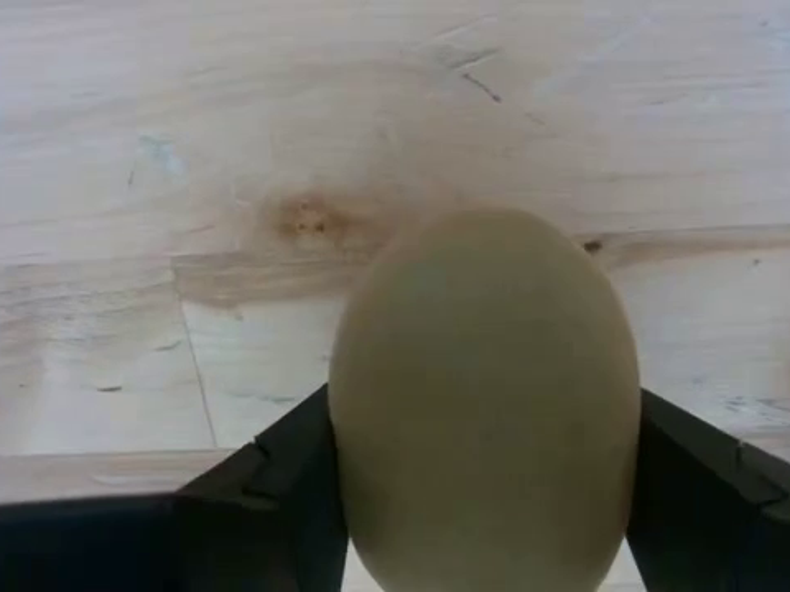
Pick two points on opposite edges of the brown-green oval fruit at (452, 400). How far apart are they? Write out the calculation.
Actual size ≈ 4.3 cm
Edges: (329, 400), (639, 400)
Size in the image = 639 - 329 = 310 px
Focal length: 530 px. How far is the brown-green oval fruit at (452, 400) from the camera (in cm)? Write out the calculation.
Distance = focal length × actual size / size in the image = 530 × 4.3 / 310 = 7.4 cm
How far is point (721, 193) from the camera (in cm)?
10.0
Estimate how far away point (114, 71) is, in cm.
9.5
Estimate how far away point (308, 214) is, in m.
0.103
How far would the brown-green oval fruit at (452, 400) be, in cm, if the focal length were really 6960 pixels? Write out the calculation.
Distance = focal length × actual size / size in the image = 6960 × 4.3 / 310 = 96.5 cm
